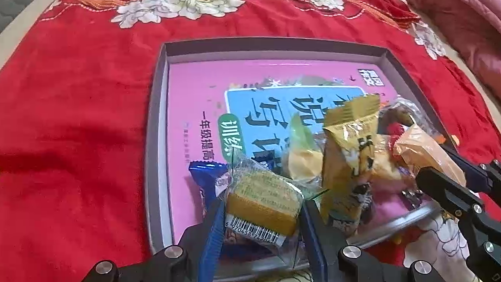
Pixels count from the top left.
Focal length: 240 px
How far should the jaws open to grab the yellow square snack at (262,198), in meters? Around 0.035 m
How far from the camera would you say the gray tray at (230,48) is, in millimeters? Around 252 mm
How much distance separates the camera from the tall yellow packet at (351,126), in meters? Around 0.111 m
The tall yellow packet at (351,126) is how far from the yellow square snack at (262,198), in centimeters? Around 5.6 cm
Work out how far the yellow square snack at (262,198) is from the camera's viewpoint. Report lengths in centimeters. Around 11.7 cm
